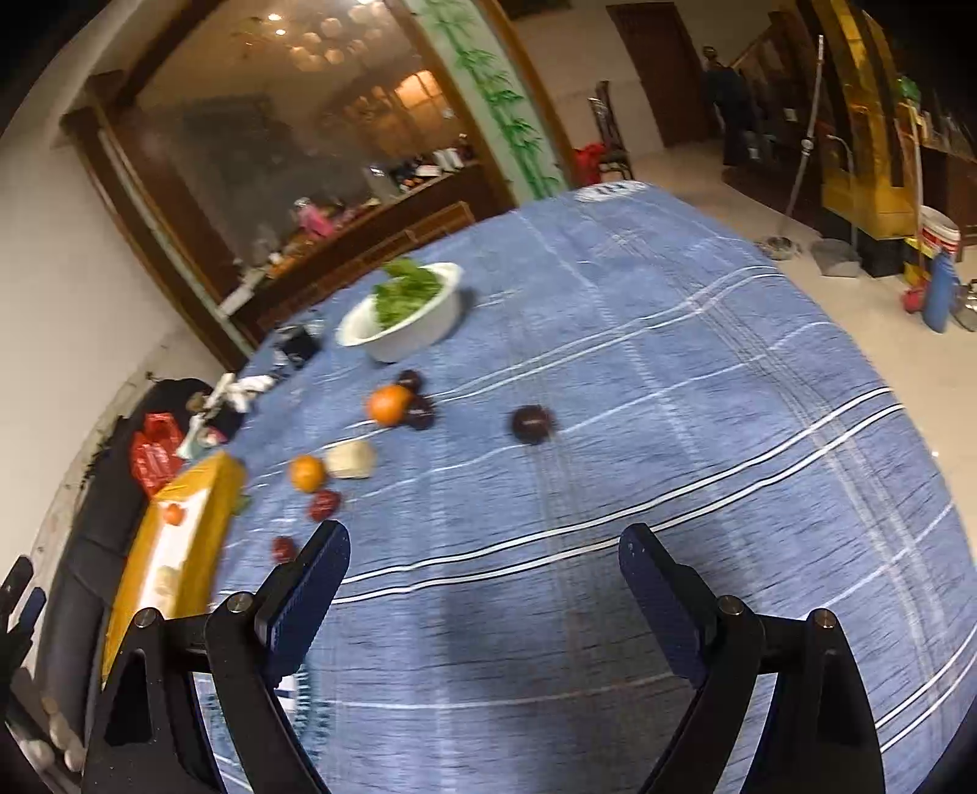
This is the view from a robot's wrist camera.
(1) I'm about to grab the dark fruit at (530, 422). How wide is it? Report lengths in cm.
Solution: 2.8
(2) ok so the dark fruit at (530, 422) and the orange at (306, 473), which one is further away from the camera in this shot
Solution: orange
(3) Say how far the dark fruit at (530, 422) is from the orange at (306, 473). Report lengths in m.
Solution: 0.191
